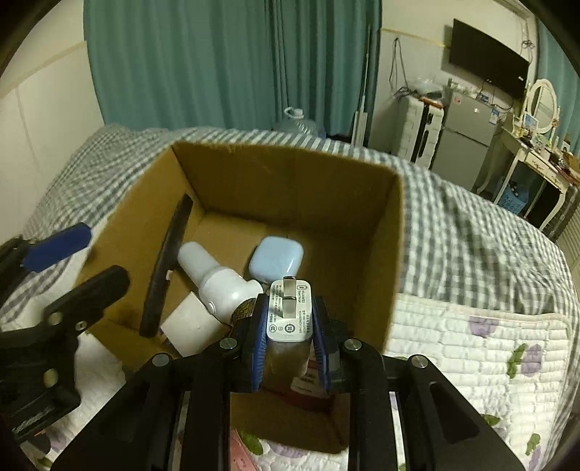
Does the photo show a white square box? Yes.
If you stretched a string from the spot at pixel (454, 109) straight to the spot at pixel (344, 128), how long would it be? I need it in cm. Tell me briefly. The distance from the spot at pixel (454, 109) to the spot at pixel (344, 128) is 107.0 cm.
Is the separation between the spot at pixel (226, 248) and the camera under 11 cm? No.
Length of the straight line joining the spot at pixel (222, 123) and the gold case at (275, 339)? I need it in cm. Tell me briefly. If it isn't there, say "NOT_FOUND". NOT_FOUND
